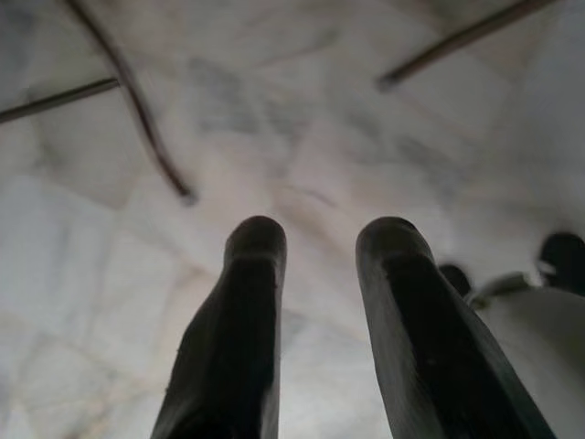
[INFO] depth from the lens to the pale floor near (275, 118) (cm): 66.2
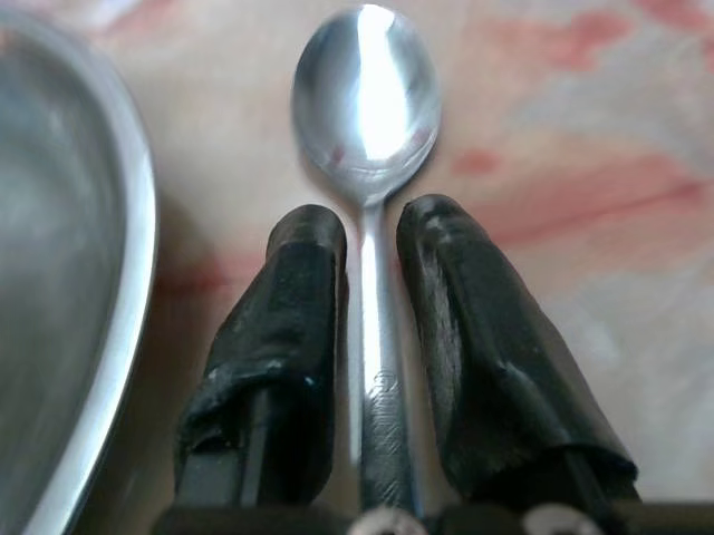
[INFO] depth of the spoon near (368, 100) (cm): 12.3
